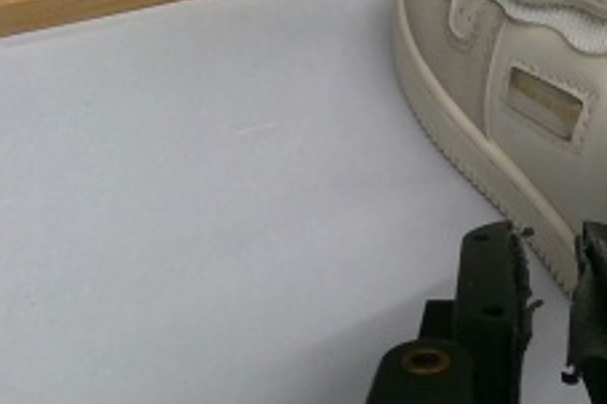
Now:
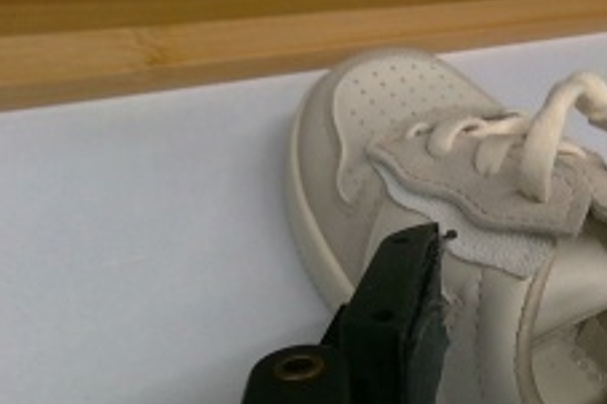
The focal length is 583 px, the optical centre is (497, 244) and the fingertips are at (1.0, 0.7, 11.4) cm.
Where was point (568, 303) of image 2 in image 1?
out of view
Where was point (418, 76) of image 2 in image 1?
out of view
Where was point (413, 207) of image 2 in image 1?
[533, 20]
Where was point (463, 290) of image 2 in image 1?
[596, 85]
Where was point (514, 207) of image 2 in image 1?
out of view
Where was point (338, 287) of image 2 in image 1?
[457, 129]
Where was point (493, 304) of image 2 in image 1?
out of view
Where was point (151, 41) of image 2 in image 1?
out of view
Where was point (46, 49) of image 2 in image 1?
out of view
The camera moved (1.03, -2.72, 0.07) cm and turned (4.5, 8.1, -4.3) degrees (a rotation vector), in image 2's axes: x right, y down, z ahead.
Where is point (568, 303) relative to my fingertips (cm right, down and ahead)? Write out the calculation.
In image 1: out of view, so can't triangulate
Estimated depth ≈ 11.4 cm
Right of the camera = (x - centre x) × depth / focal length = (568 - 497) × 11.4 / 583 = 1.4 cm
Down from the camera = (y - centre y) × depth / focal length = (303 - 244) × 11.4 / 583 = 1.2 cm
From the fingertips = (right, down, depth) - fingertips = (1.4, 1.2, 11.4) - (1.0, 0.7, 11.4) = (0.4, 0.5, 0.0) cm
Would closing now pinch that exact spot? yes
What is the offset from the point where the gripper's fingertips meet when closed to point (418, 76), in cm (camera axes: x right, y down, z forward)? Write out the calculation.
In image 1: out of view, so can't triangulate
Estimated depth ≈ 17.1 cm
Right of the camera = (x - centre x) × depth / focal length = (418 - 497) × 17.1 / 583 = -2.3 cm
Down from the camera = (y - centre y) × depth / focal length = (76 - 244) × 17.1 / 583 = -4.9 cm
From the fingertips = (right, down, depth) - fingertips = (-2.3, -4.9, 17.1) - (1.0, 0.7, 11.4) = (-3.3, -5.6, 5.7) cm
Would closing now pinch that exact spot? no
